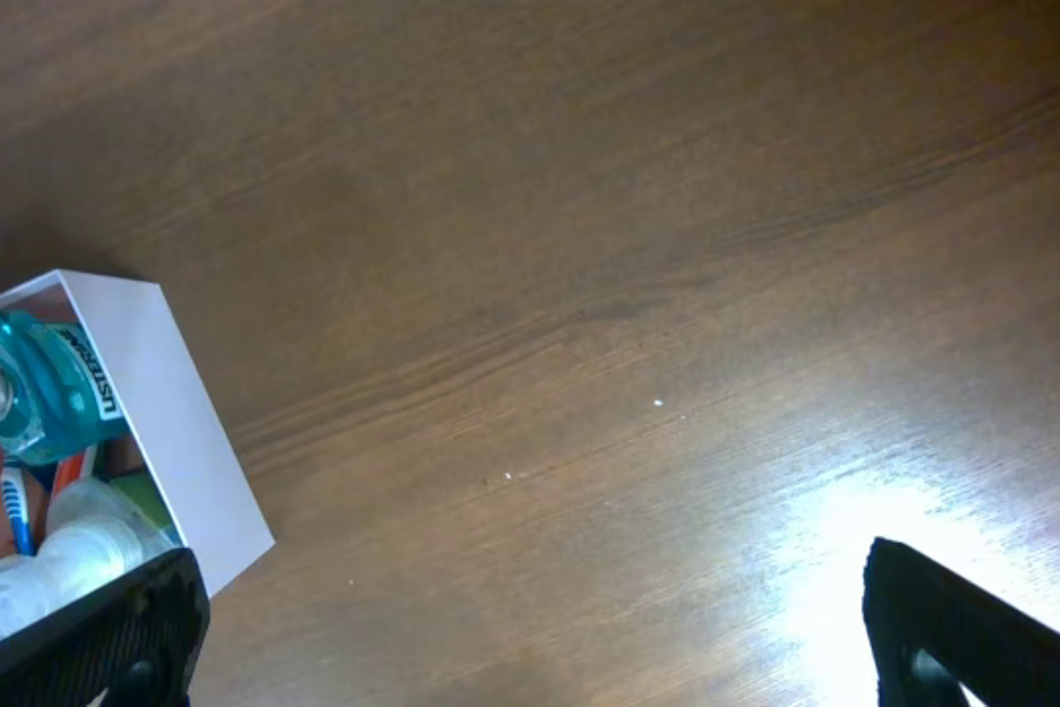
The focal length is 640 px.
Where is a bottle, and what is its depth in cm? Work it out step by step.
Location: (16, 385)
Endpoints: (7, 313), (7, 452)
Span in pixels = 452 - 313 = 139 px
Actual span ≈ 6.5 cm
Depth = focal length · actual span / span in pixels = 640 · 6.5 / 139 = 29.9 cm
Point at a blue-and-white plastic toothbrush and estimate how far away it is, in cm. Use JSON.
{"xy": [20, 493], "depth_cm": 34.0}
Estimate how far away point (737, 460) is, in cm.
41.7
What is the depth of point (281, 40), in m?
0.417
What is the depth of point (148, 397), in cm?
35.7
